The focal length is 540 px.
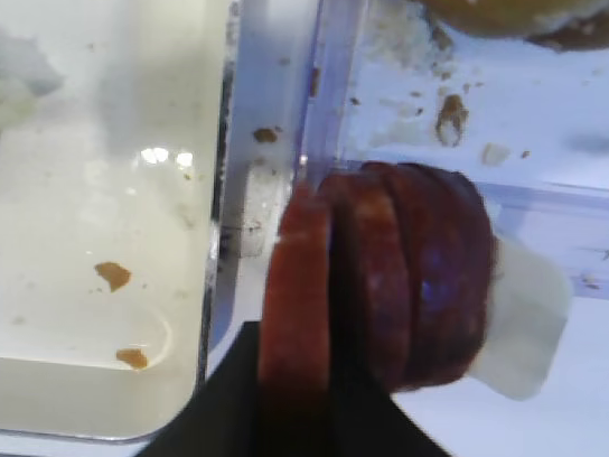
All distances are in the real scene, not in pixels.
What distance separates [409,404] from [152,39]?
0.154m

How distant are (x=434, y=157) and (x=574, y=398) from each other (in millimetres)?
113

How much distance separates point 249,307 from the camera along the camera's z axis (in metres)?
0.188

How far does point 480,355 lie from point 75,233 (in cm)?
12.3

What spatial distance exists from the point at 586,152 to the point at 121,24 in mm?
140

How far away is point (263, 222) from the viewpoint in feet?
0.572

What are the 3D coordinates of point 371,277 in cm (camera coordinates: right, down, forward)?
(1.3, 0.9, 10.6)

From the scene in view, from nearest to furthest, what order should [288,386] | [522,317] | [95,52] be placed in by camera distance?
[288,386] → [522,317] → [95,52]

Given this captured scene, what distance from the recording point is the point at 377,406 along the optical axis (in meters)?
0.085

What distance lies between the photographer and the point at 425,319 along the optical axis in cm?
11.2

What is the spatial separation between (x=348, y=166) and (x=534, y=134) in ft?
0.184

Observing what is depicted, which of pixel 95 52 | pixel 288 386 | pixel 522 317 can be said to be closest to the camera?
pixel 288 386

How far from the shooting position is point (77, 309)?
7.17 inches

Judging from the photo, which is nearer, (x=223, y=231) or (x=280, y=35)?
(x=280, y=35)

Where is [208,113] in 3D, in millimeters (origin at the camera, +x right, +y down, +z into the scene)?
(-28, -33, 156)

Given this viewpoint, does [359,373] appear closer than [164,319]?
Yes

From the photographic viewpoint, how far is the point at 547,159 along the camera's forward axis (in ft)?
0.554

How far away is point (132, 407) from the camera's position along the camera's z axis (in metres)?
0.183

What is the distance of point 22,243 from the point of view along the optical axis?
0.562 feet

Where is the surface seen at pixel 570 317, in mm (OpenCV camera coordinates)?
(92, 31, 194)

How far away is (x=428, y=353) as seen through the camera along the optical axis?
4.53 inches

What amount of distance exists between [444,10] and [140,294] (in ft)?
0.428
